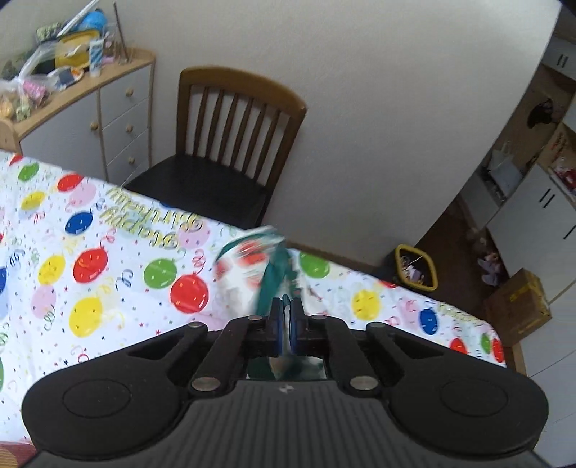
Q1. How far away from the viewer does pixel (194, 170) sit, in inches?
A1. Its depth is about 35.6 in.

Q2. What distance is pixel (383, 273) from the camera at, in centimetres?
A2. 123.0 cm.

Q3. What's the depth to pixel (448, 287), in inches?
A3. About 61.5 in from the camera.

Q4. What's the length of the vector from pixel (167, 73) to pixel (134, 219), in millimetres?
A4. About 758 mm apart.

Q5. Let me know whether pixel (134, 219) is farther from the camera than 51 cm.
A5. Nope.

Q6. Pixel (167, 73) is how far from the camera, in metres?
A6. I'd estimate 0.760 m.

